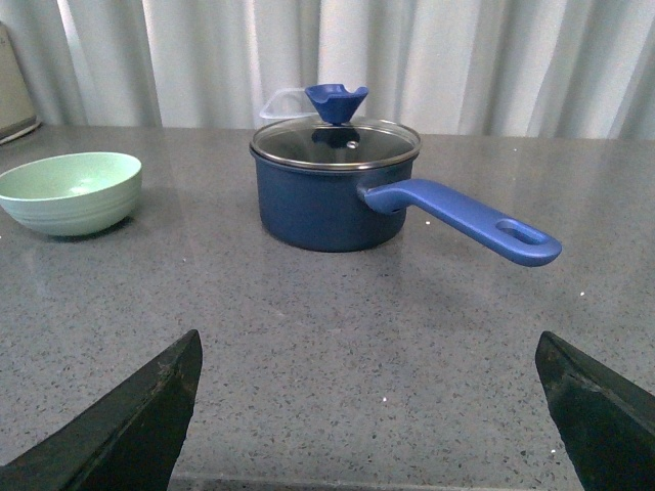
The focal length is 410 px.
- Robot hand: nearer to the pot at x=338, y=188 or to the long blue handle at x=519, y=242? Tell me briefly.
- My pick is the long blue handle.
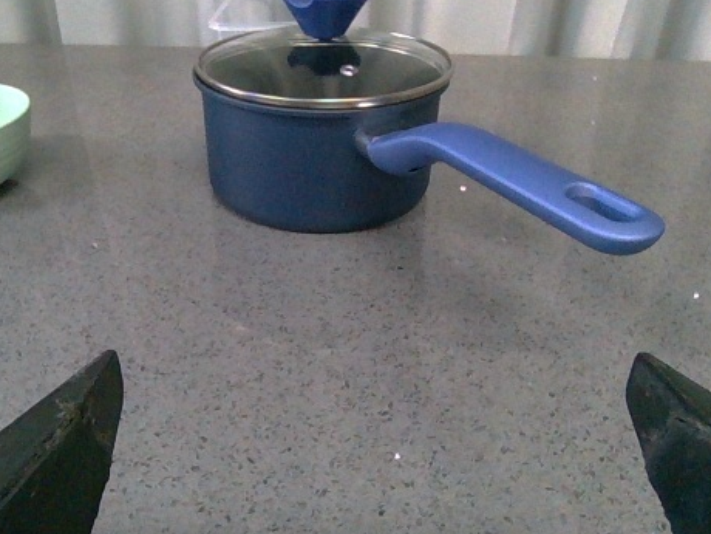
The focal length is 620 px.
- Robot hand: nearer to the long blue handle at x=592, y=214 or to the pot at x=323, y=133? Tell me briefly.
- My pick is the long blue handle.
